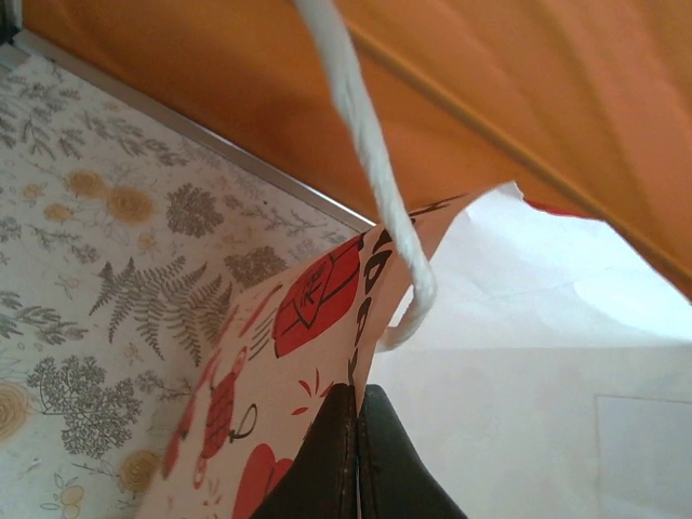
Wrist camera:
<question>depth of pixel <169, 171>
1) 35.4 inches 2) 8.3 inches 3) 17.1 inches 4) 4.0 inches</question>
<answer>3) 17.1 inches</answer>
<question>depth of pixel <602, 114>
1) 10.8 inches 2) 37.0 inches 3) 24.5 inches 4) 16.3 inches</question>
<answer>4) 16.3 inches</answer>
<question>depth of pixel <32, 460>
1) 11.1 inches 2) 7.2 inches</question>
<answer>1) 11.1 inches</answer>
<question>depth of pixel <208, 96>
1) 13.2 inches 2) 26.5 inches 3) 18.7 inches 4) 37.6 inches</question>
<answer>3) 18.7 inches</answer>
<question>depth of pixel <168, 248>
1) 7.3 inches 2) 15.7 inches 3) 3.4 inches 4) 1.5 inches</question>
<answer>2) 15.7 inches</answer>
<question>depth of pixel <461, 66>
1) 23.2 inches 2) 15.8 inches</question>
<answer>2) 15.8 inches</answer>
